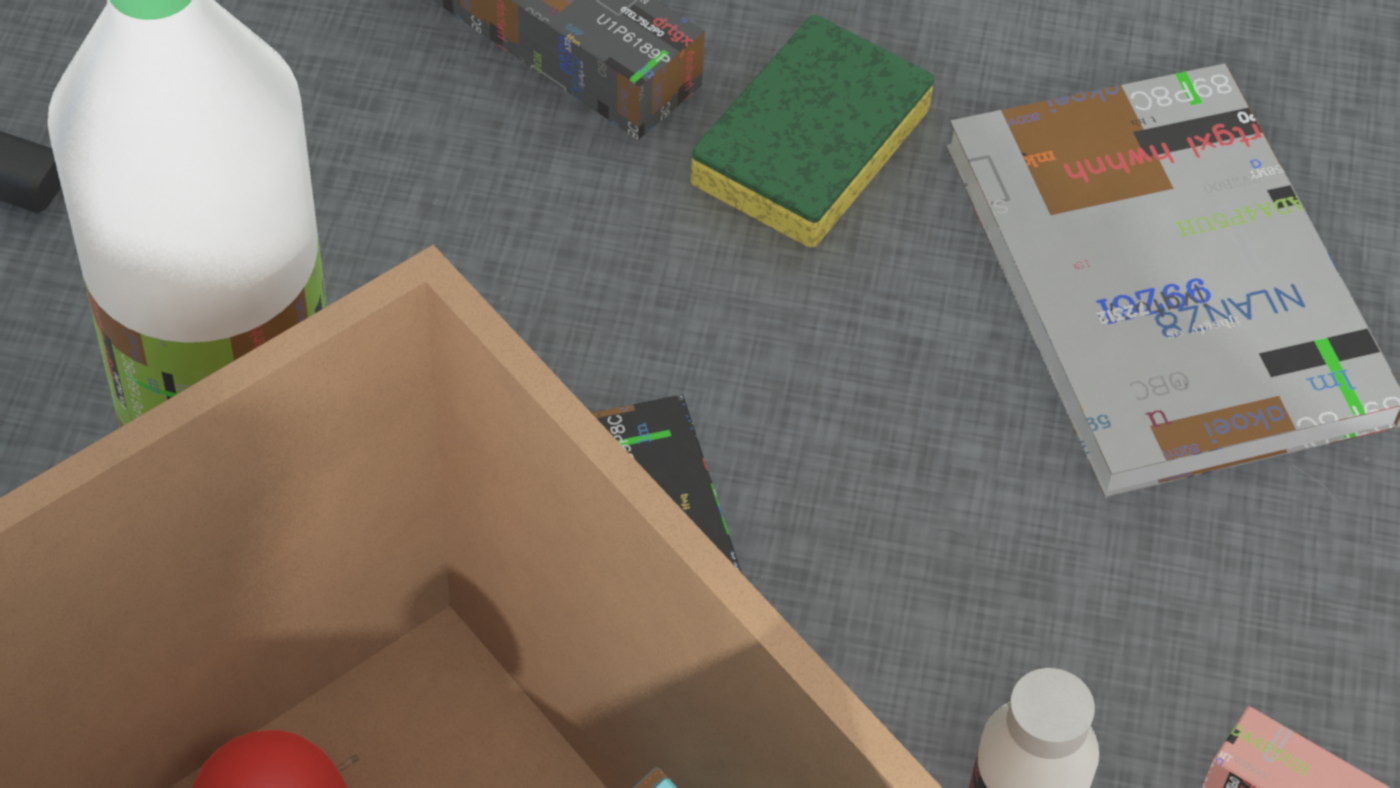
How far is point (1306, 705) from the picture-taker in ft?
3.642

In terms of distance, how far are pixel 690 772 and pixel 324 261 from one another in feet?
1.143

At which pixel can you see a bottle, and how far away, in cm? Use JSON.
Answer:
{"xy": [1040, 736], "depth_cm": 97.5}

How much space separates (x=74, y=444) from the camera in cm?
116.1

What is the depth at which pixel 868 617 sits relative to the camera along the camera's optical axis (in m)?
1.126

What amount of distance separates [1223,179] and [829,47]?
0.190 m

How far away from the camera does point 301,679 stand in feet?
3.537

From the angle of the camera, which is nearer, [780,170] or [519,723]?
[519,723]

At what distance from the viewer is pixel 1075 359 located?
1.183 metres

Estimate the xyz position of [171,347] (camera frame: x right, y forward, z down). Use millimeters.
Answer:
(-194, 1007, -17)

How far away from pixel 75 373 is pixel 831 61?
0.370 metres

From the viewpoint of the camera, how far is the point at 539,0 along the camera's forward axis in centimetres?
126.5

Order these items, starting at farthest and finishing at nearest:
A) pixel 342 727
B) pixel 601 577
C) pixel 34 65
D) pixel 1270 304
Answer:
pixel 34 65 → pixel 1270 304 → pixel 342 727 → pixel 601 577

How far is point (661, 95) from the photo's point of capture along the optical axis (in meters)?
1.261

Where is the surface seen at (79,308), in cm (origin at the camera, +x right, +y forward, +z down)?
(-27.2, 120.2, -3.7)

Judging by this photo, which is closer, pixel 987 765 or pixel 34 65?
pixel 987 765

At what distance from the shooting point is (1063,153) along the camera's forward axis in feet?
4.101

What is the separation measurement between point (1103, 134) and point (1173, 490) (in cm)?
18.4
